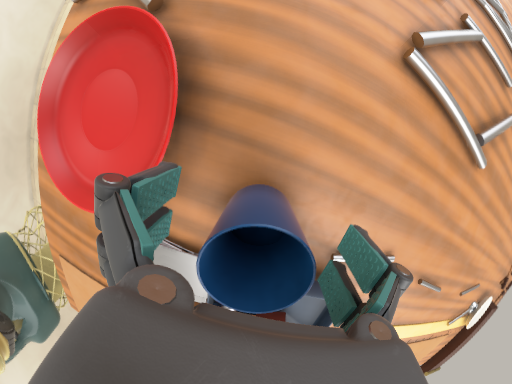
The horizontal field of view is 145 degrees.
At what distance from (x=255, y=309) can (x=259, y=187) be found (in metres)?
0.12

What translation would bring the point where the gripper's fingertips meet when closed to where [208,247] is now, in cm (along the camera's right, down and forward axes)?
(-4.1, 2.2, 3.7)

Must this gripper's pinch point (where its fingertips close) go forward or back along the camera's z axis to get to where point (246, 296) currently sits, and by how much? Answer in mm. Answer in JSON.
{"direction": "forward", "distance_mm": 43}

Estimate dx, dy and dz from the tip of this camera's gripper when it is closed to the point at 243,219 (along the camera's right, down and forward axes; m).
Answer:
(-0.009, -0.007, 0.008)

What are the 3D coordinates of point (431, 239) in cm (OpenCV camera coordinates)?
(30.4, 8.2, 25.0)

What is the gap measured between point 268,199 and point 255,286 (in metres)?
0.09

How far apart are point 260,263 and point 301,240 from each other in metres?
0.10

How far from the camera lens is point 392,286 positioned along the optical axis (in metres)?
0.06

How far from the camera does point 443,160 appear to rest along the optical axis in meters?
0.21

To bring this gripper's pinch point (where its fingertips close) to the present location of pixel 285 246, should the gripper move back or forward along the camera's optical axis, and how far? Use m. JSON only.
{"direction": "forward", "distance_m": 0.095}

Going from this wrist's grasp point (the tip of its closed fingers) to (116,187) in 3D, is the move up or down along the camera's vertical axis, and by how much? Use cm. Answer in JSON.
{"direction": "up", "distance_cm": 2.7}

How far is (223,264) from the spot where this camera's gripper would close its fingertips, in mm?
84

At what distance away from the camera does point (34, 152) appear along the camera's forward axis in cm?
95.5

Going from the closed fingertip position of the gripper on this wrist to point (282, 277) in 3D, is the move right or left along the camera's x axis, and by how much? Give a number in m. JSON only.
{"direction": "right", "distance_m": 0.025}

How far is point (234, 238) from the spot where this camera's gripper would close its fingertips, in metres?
0.12

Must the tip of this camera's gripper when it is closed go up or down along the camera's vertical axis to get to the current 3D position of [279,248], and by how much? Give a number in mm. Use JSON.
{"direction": "down", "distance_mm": 40}

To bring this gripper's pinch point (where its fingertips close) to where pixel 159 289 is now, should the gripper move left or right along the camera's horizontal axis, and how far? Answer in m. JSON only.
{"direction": "left", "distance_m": 0.020}

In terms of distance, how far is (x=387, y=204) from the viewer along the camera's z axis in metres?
0.23

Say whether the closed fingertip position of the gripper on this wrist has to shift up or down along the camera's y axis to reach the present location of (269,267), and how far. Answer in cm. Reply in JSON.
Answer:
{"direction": "down", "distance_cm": 5.6}

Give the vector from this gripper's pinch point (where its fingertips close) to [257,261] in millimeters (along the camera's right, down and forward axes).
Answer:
(1, 53, 92)
